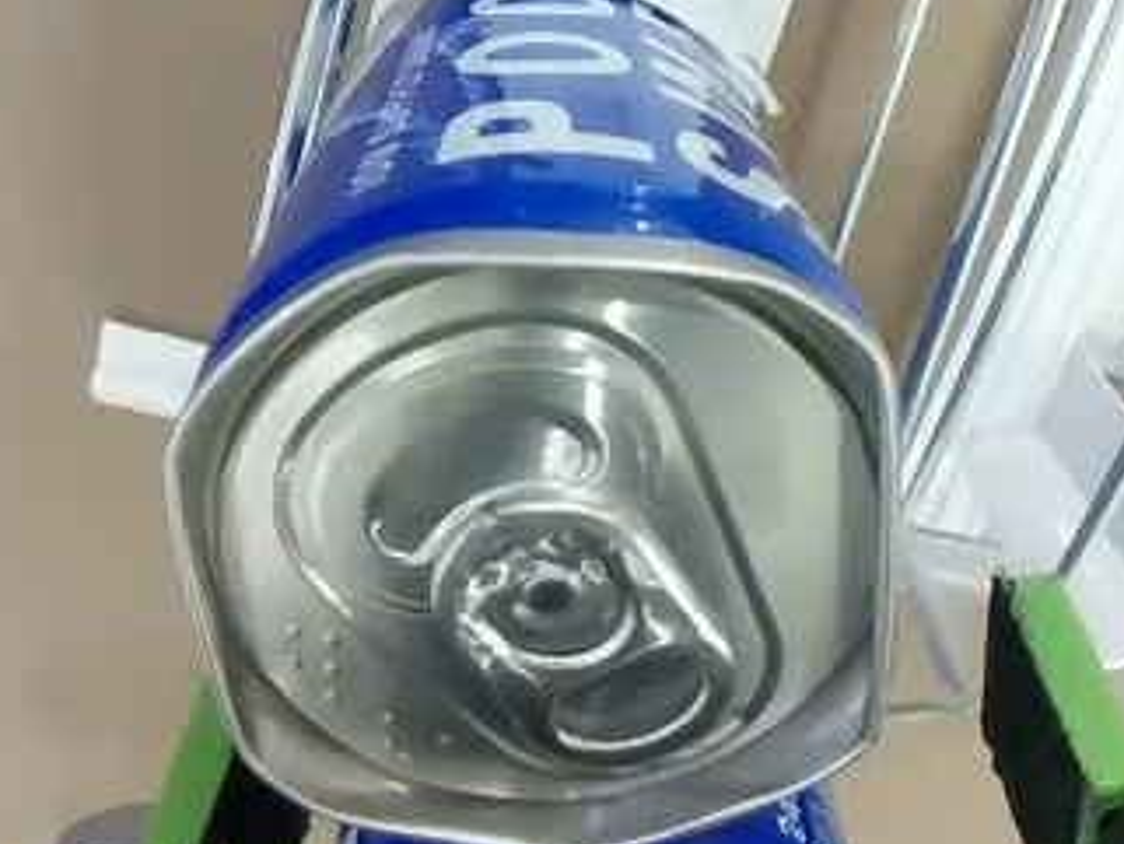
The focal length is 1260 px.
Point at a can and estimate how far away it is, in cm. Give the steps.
Position in the image: (530, 450)
Edges: (188, 406), (892, 429)
Size in the image = √((892 − 188)² + (429 − 406)²) = 704 px
Real size ≈ 4.4 cm
Distance = focal length × real size / size in the image = 1260 × 4.4 / 704 = 7.9 cm
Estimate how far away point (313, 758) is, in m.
0.085
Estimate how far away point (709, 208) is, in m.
0.079
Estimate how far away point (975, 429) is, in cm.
23.5
